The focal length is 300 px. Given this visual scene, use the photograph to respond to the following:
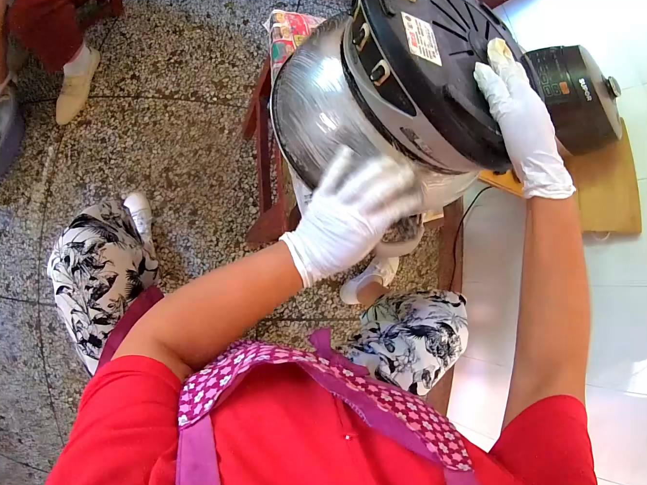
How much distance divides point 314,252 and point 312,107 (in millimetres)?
157

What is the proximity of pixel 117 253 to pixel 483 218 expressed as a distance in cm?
124.3

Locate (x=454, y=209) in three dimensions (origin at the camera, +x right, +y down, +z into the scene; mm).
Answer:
(545, -141, 1158)

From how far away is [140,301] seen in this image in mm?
335

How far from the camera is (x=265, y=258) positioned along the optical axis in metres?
0.30

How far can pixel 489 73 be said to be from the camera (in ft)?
0.68

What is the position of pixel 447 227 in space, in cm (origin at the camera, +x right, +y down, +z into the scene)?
(49.1, -6.2, 112.1)

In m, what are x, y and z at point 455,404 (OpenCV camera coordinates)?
(0.565, 0.693, 1.057)

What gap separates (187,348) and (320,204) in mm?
199

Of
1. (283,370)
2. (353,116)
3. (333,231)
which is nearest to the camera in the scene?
(283,370)

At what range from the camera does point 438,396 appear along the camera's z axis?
3.424 ft

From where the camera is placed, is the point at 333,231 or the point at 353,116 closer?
the point at 353,116

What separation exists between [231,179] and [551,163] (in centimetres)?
76.6

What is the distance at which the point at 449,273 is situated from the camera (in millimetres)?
1100

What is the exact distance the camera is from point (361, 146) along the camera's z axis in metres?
0.28

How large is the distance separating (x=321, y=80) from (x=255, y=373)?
28.8cm

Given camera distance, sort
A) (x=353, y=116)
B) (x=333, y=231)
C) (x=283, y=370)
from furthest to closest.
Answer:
1. (x=333, y=231)
2. (x=353, y=116)
3. (x=283, y=370)

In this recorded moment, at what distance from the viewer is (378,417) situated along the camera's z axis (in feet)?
0.65

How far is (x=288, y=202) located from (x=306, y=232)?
0.219 feet

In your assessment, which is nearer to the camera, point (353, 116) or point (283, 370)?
point (283, 370)

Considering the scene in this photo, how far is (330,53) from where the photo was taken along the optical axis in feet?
0.92

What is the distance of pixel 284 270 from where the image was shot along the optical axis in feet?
0.99
